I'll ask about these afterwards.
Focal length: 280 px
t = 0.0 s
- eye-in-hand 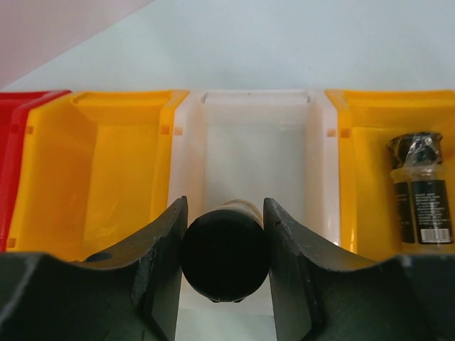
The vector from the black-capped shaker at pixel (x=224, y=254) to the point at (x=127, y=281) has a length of 65 millimeters.
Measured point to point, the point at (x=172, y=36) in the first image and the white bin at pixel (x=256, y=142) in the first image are 153 millimeters apart.
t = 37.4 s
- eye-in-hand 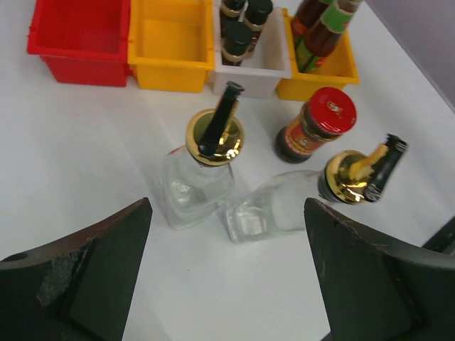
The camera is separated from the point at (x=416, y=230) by 484 millimeters.
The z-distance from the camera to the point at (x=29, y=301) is 61 millimeters.
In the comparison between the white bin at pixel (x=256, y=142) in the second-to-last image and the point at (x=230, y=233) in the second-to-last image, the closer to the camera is the point at (x=230, y=233) in the second-to-last image.
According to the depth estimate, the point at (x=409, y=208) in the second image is 494 millimeters from the camera.
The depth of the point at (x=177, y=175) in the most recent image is 234 millimeters.
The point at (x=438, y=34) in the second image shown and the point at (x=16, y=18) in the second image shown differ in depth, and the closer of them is the point at (x=16, y=18) in the second image shown.
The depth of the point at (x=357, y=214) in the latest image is 466 millimeters.
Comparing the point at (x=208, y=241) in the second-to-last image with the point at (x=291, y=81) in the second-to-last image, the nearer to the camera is the point at (x=208, y=241) in the second-to-last image.
